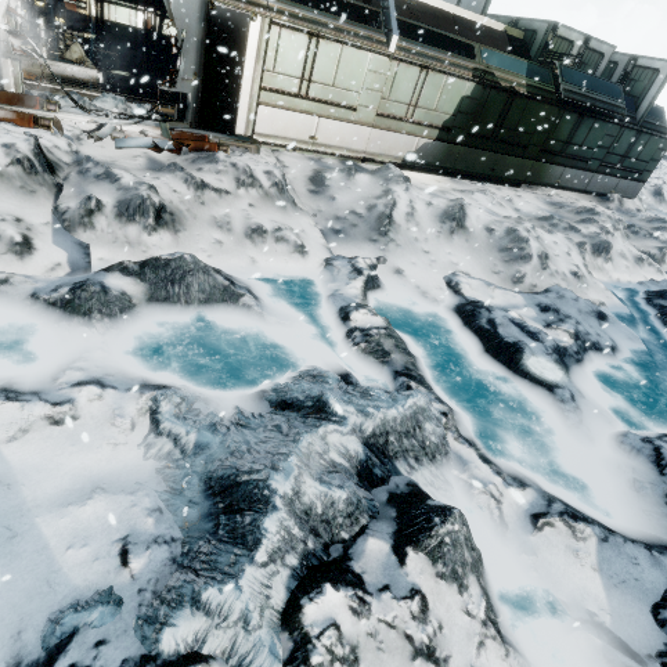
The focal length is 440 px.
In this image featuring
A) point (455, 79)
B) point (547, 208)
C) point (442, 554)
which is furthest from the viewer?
point (547, 208)

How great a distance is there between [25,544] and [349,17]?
20428mm

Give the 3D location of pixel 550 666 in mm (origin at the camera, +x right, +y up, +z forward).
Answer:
(1904, -2965, 3987)

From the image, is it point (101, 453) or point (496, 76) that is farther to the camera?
point (496, 76)

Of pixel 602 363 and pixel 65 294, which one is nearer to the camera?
pixel 65 294

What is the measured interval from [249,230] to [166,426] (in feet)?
16.9

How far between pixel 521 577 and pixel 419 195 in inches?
384

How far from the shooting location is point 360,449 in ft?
15.5

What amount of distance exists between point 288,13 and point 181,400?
11.0m

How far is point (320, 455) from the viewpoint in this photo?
4409mm

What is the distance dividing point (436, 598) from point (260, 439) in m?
2.16

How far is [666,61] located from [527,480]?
65.9 ft

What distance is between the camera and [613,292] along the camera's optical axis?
13.5 m

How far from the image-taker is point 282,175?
10139 mm

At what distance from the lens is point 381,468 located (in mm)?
4766

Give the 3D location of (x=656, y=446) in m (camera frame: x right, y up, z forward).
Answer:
(4.61, -1.65, 6.75)

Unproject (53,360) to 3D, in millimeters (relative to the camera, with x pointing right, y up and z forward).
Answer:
(-3422, -332, 5098)

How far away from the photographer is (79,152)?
8.87 m

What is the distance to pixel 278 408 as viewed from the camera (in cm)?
522

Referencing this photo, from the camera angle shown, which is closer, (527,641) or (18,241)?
(527,641)

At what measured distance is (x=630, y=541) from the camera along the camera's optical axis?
202 inches

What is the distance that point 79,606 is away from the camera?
2932mm

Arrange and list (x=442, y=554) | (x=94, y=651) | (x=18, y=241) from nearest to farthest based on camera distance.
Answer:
(x=94, y=651) < (x=442, y=554) < (x=18, y=241)
